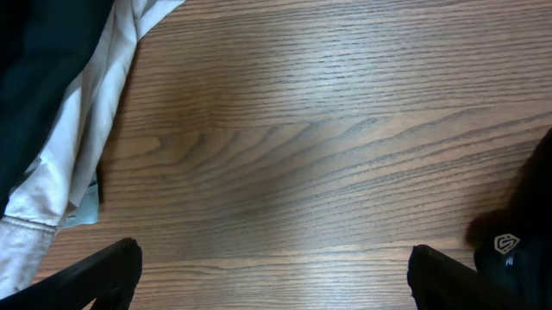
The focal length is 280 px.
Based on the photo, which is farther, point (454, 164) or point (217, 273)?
point (217, 273)

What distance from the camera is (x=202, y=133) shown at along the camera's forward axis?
24.0 cm

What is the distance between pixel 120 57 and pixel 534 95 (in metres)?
0.328

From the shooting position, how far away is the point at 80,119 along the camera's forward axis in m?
0.174

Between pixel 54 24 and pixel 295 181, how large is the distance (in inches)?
7.53

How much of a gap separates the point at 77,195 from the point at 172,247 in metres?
0.100

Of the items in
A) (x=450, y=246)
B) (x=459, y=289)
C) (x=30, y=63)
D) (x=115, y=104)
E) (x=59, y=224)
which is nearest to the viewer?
(x=459, y=289)

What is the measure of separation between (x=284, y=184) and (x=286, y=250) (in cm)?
6.6

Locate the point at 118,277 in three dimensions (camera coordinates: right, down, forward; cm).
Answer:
(-4.7, 3.6, 8.3)

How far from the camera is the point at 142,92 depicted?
232 mm

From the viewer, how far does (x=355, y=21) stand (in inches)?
8.57

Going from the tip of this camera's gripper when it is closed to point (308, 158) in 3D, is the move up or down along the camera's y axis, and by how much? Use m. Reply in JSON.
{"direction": "up", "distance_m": 0.031}

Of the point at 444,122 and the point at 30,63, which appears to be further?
the point at 444,122

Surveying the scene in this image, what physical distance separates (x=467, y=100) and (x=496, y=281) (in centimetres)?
15.3

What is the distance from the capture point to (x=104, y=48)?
0.615 ft

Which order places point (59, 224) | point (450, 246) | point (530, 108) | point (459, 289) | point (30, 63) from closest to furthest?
1. point (459, 289)
2. point (30, 63)
3. point (59, 224)
4. point (530, 108)
5. point (450, 246)

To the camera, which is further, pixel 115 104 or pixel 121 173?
pixel 121 173

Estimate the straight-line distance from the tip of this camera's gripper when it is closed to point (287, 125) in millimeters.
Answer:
155

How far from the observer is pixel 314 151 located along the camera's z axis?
243mm

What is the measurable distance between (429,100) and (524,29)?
87 millimetres

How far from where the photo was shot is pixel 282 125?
0.779ft

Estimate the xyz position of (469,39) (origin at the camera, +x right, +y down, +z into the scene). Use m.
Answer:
(0.153, -0.093, 0.220)

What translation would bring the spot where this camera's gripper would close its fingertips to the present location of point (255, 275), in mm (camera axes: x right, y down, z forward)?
(-20, 83, 177)

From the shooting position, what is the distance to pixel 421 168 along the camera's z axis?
0.245 m

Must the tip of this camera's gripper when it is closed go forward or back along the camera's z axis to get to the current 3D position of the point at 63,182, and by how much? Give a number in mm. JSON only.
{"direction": "forward", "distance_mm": 72}

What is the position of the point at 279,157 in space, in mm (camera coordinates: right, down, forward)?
(2, 1, 244)

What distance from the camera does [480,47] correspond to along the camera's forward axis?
22.1 centimetres
